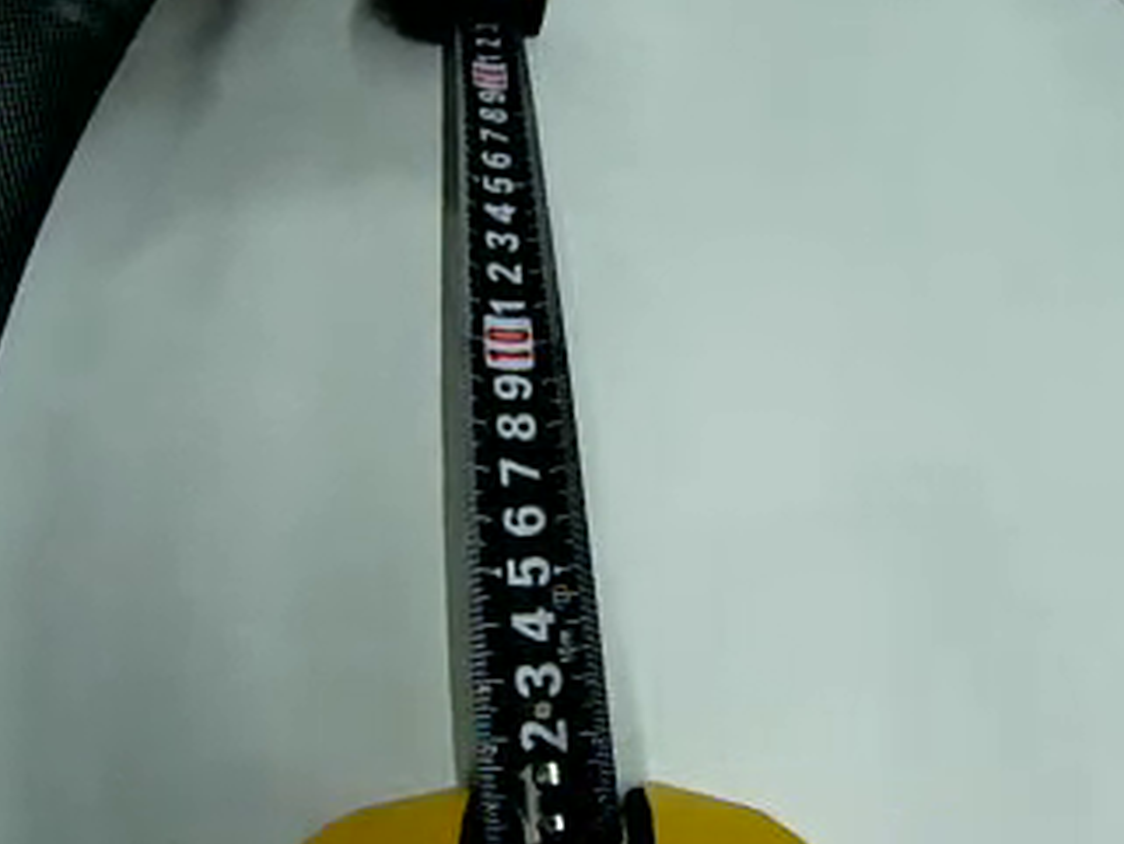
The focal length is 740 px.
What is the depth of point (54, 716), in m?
0.127
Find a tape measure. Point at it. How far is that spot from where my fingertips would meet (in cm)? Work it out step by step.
Where the fingertips would meet: at (574, 759), depth ≈ 12.5 cm
Tape measure: at (526, 611), depth ≈ 12.3 cm
Ahead = object depth - fingertip depth = 12.3 - 12.5 = -0.2 cm
Right of the fingertips ≈ -0.8 cm
Down from the fingertips ≈ -3.0 cm
Distance = √(ahead² + right² + down²) = √((-0.2)² + (-0.8)² + (-3.0)²) = 3.1 cm
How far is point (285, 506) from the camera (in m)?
0.153
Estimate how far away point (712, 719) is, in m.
0.134
